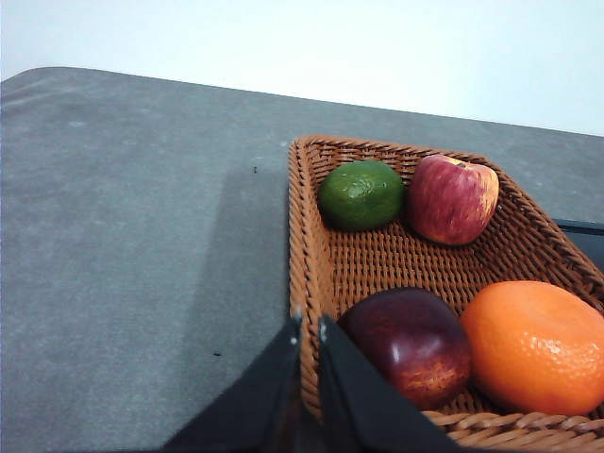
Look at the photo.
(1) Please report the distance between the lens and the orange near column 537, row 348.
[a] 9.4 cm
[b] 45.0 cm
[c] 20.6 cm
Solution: [c] 20.6 cm
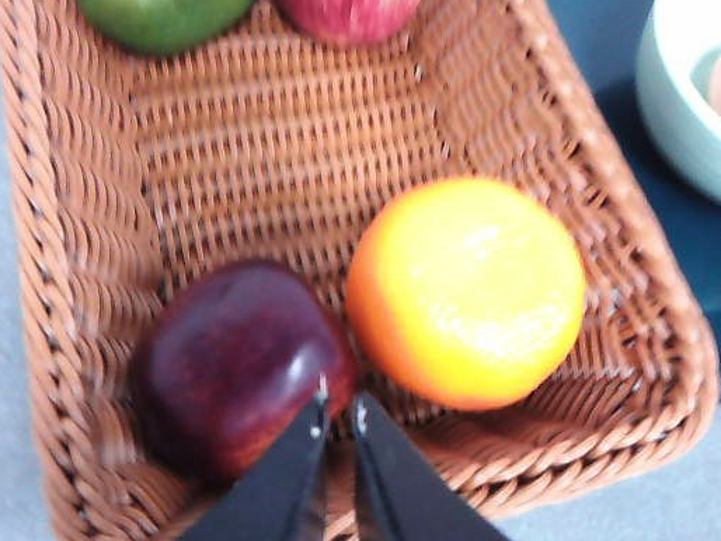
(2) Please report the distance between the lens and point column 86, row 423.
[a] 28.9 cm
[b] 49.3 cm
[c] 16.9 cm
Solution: [c] 16.9 cm
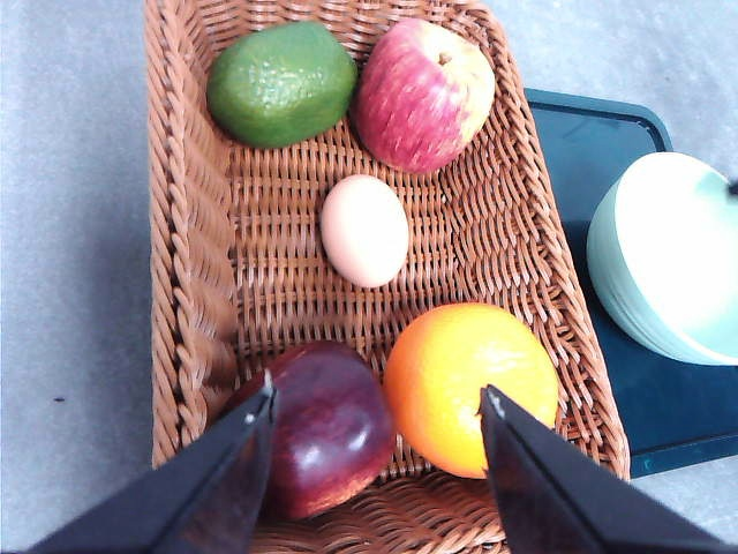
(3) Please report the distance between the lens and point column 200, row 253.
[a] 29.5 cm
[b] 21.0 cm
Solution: [b] 21.0 cm
